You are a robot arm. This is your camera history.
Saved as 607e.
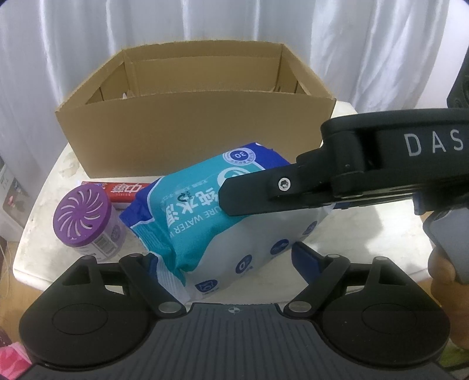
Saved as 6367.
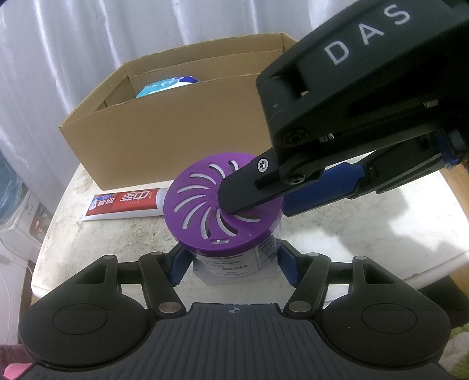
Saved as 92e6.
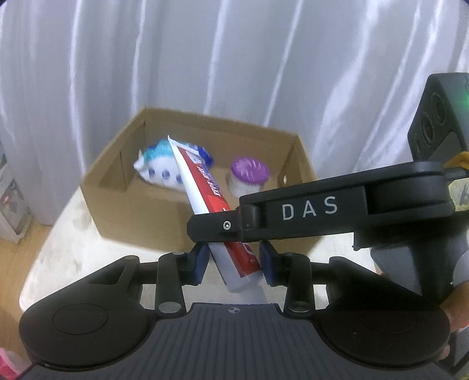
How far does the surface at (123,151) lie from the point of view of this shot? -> 0.299 m
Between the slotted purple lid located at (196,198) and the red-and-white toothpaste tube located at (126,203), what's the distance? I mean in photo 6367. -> 0.134 m
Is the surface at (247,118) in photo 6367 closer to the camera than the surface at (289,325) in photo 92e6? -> no
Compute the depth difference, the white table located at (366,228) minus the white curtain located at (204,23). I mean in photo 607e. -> -0.177 m
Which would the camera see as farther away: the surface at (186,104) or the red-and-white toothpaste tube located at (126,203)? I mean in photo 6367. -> the red-and-white toothpaste tube located at (126,203)
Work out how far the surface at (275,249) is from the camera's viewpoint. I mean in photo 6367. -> 0.122 m
